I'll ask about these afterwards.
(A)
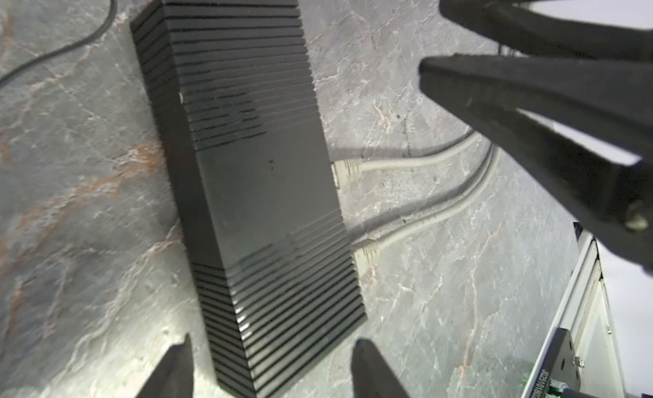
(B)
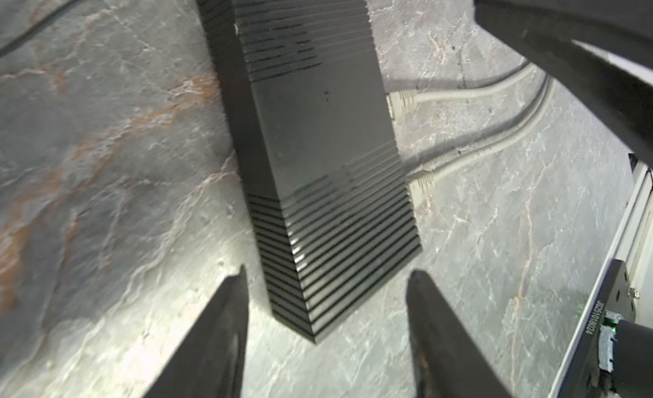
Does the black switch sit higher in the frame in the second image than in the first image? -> yes
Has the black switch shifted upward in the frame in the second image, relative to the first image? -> yes
